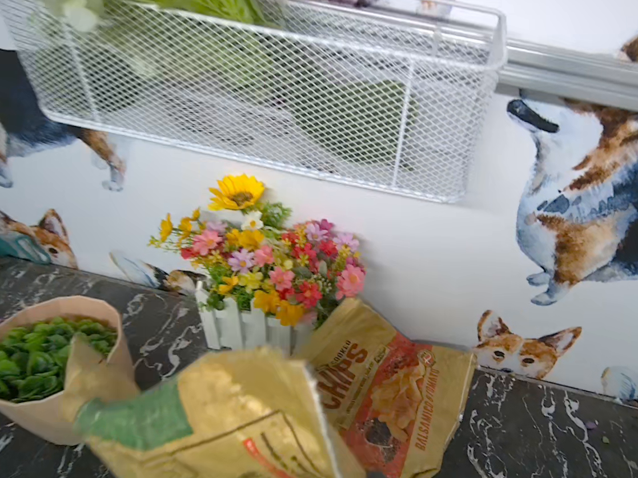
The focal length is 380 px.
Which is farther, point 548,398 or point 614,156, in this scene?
point 548,398

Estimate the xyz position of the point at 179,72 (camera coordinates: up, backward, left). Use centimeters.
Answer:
(12.7, -34.8, 11.3)

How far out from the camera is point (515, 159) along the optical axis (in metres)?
0.419

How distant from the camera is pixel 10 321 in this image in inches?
18.98

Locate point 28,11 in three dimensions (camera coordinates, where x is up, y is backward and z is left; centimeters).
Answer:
(16.3, -34.4, 22.2)

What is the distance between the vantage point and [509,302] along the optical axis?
527mm

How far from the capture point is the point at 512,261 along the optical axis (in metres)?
0.492

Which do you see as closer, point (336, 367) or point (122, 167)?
point (336, 367)

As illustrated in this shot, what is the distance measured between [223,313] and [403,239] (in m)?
0.268

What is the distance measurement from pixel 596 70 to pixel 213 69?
327mm

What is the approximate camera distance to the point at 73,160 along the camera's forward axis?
62.9cm

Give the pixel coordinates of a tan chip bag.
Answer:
(238, 459)

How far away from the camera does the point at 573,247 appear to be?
453 mm

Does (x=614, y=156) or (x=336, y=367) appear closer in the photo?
(x=614, y=156)

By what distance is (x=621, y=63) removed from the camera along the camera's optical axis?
1.066ft

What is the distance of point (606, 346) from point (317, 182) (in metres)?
0.483

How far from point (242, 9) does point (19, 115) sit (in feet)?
1.577

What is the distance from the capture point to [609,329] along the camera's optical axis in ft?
1.638
